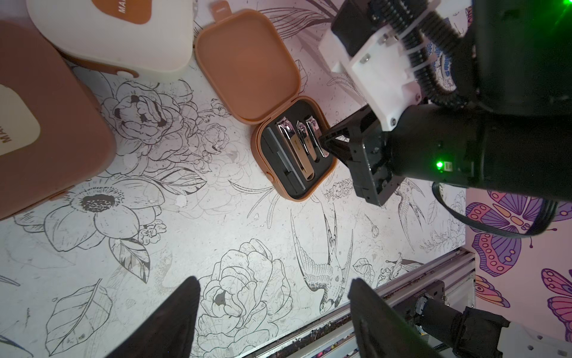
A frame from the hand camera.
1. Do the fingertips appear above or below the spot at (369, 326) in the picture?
Above
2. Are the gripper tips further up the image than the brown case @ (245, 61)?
No
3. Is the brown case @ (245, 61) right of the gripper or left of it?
Left
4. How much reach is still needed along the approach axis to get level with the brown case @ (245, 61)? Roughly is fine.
Approx. 0.21 meters
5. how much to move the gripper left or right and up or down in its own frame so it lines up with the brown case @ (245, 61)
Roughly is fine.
Left by 0.04 meters and up by 0.09 meters
